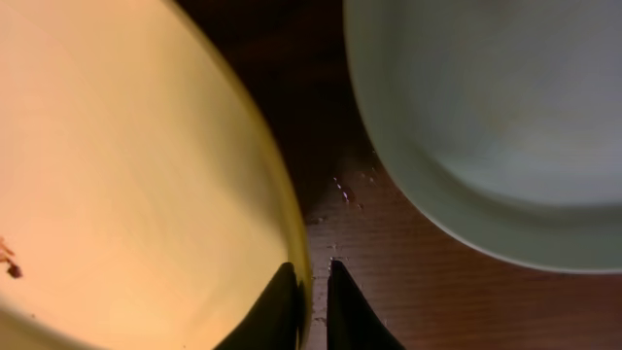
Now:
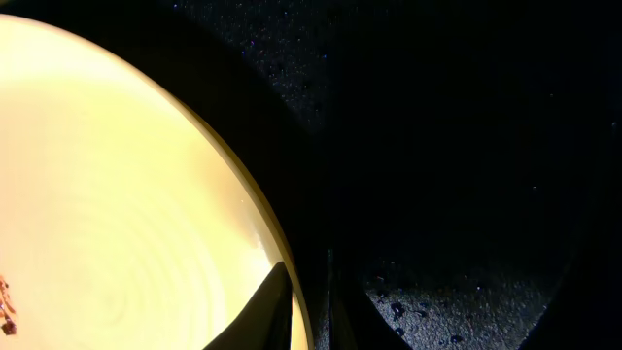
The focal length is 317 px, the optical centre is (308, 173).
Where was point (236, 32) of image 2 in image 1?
out of view
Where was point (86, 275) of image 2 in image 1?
out of view
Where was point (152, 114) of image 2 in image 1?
out of view
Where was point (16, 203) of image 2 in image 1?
out of view
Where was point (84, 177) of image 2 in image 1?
out of view
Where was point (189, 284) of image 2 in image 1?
out of view
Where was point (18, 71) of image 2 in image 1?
out of view
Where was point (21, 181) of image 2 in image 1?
out of view
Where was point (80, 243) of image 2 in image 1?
out of view
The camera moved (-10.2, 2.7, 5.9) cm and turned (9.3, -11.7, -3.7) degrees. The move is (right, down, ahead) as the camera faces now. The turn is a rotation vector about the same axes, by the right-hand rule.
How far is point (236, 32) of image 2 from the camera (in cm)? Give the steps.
In image 1: out of view, so can't triangulate
Depth by eye ≈ 8.9 cm
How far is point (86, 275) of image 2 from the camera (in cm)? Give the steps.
In image 1: out of view, so can't triangulate
Depth by eye ≈ 12.9 cm
